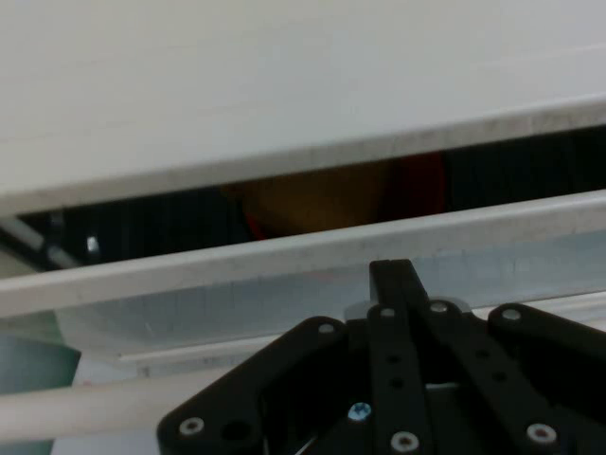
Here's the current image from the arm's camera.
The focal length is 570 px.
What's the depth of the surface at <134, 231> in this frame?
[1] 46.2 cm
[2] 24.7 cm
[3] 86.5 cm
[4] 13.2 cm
1

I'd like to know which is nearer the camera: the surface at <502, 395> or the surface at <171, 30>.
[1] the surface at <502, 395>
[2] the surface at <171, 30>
1

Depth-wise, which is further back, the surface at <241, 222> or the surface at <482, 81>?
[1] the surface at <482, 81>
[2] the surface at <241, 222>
2

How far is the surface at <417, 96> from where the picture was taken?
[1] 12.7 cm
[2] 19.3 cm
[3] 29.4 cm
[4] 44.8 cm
2

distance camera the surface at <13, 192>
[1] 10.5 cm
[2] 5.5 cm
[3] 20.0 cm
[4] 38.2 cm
3

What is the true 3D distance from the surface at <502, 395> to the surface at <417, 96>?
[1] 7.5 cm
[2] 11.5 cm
2

